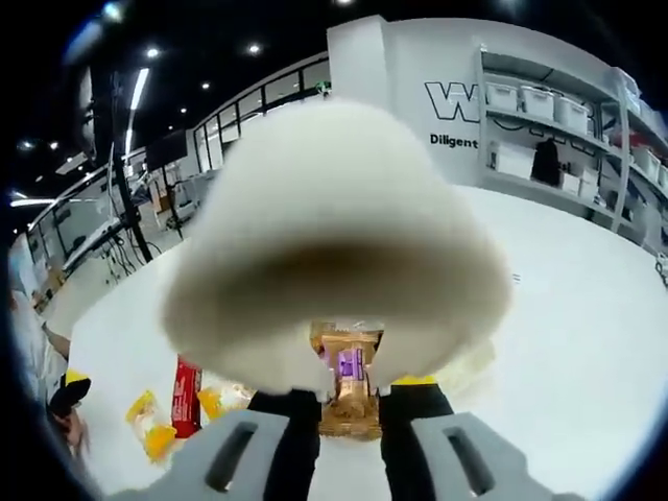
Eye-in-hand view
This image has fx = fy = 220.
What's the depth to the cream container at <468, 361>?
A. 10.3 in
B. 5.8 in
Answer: B
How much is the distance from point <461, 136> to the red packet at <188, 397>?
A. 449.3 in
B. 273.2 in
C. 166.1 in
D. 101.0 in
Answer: D
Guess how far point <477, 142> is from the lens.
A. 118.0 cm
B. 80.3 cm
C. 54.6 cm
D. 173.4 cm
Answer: D
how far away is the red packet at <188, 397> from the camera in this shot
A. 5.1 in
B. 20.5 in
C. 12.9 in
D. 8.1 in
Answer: A
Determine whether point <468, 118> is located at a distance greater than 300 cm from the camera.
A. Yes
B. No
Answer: B
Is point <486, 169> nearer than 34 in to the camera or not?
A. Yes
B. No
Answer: B
